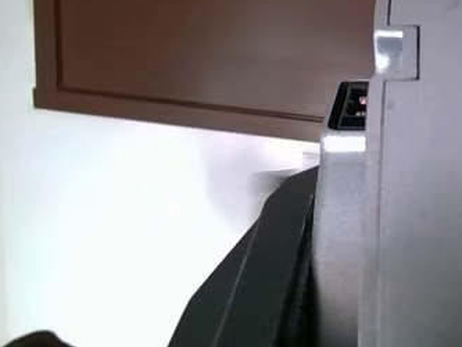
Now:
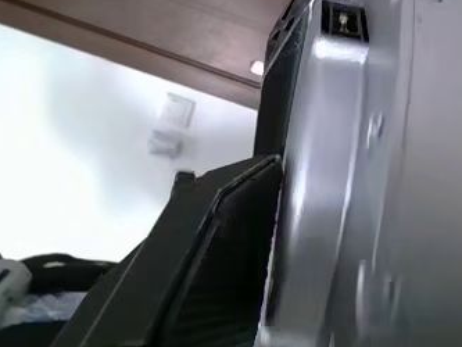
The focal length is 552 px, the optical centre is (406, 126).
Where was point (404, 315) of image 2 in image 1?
moved
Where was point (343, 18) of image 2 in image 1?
on the gripper
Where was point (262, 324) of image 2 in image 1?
on the gripper
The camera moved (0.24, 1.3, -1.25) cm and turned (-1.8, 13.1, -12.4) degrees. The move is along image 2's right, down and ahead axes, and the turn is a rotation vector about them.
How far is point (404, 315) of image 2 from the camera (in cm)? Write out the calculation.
In image 1: it moved, so can't triangulate
Depth by eye ≈ 7.0 cm
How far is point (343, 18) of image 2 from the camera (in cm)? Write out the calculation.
In image 1: it moves with the camera, so can't triangulate
Depth by eye ≈ 9.8 cm
